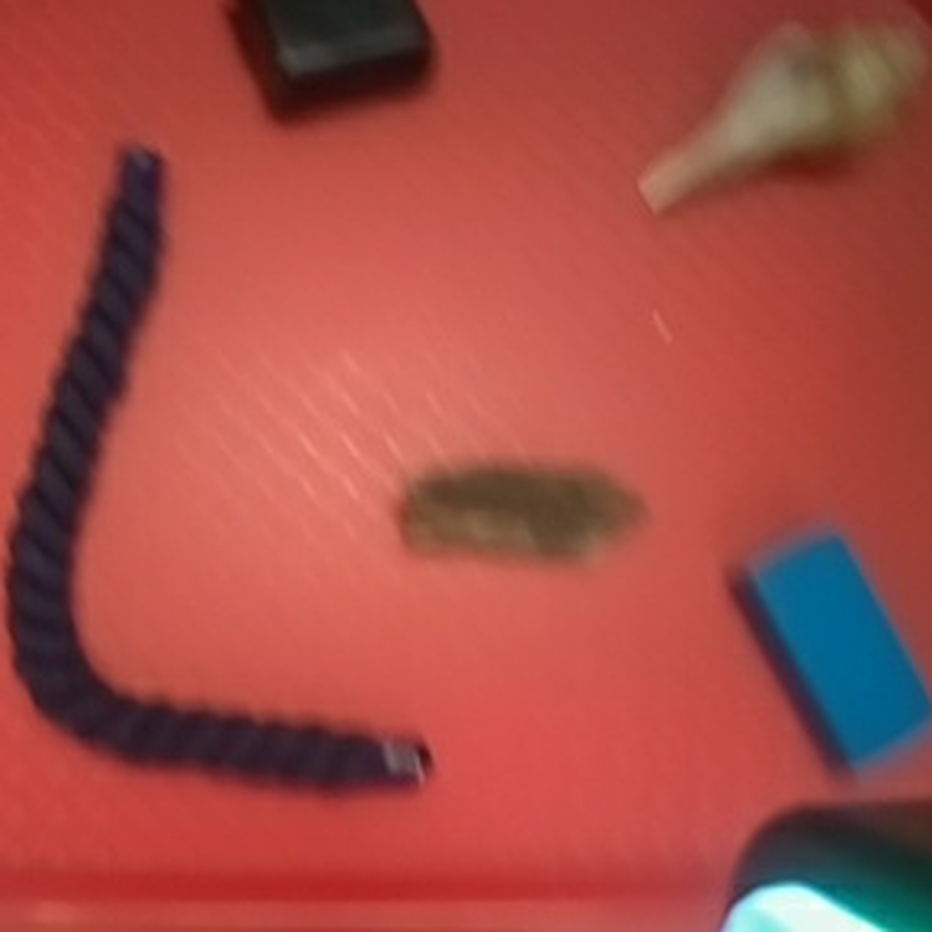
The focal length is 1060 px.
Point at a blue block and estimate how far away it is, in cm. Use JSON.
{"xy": [808, 600], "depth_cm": 26.8}
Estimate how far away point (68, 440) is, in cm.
26.3
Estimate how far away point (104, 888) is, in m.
0.262
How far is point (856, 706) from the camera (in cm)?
26.6
